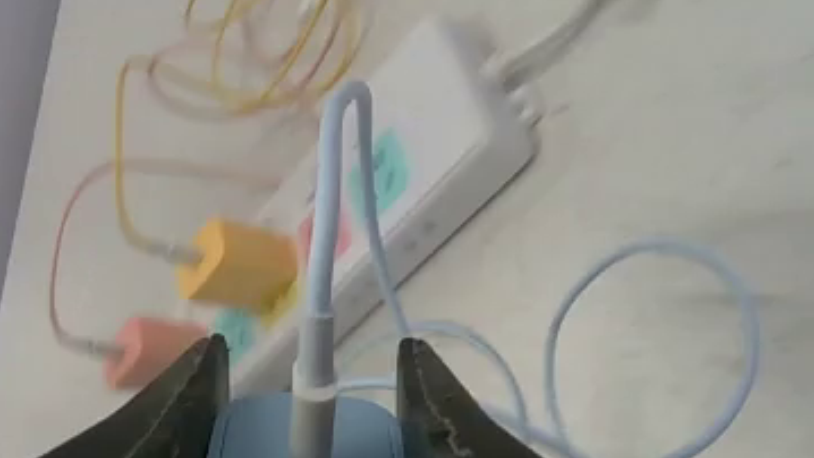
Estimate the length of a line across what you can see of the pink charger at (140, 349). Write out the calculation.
Actual size ≈ 4.6 cm
Edge pixels: (107, 377), (173, 322)
Size in pixels = √((173 - 107)² + (377 - 322)²) = 86 px
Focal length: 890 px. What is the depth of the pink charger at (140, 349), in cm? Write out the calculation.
Distance = focal length · actual size / size in pixels = 890 · 4.6 / 86 = 47.6 cm
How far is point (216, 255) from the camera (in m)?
0.401
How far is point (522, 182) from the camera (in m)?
0.361
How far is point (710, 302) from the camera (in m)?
0.286
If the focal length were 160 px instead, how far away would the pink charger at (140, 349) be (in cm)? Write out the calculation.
Distance = focal length · actual size / size in pixels = 160 · 4.6 / 86 = 8.6 cm
